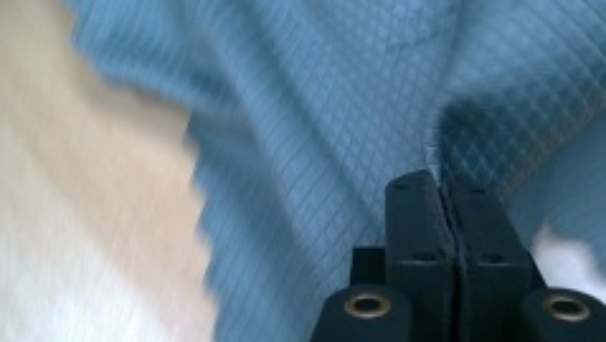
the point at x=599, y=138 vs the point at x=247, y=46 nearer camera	The point at x=599, y=138
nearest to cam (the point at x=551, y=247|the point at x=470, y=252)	The point at x=470, y=252
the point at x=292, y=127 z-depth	128 mm
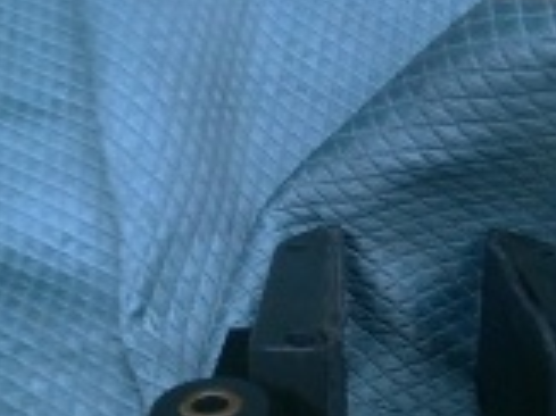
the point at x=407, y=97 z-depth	97 mm
